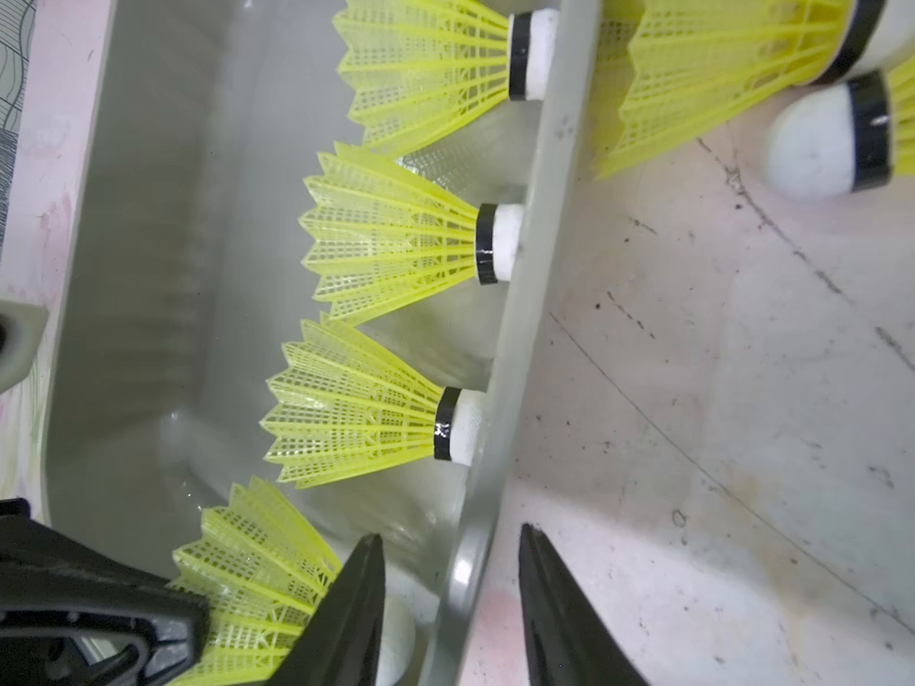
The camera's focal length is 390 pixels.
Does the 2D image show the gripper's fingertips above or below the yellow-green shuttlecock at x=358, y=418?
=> below
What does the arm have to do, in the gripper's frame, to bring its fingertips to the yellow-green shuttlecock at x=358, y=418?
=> 3.1cm left / 0.5cm up / 4.3cm forward
